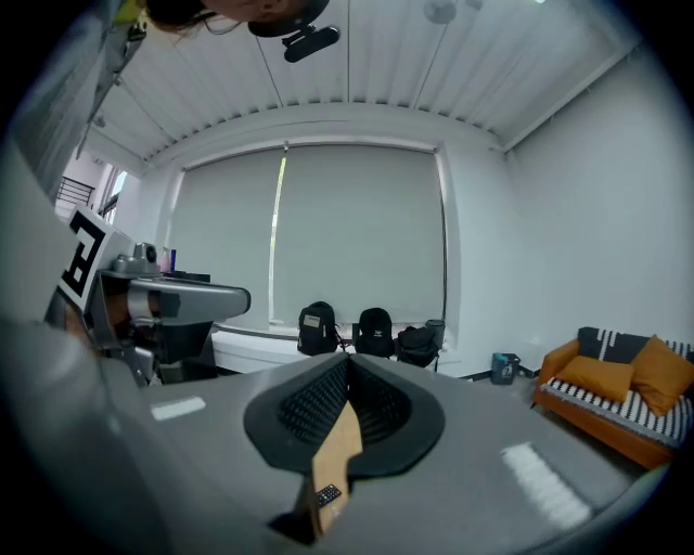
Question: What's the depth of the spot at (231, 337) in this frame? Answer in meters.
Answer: 1.44

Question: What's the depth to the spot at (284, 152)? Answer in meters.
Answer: 1.54

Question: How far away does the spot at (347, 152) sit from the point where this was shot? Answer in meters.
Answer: 1.54

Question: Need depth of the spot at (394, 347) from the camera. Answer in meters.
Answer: 1.34

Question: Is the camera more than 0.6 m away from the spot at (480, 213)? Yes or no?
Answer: Yes

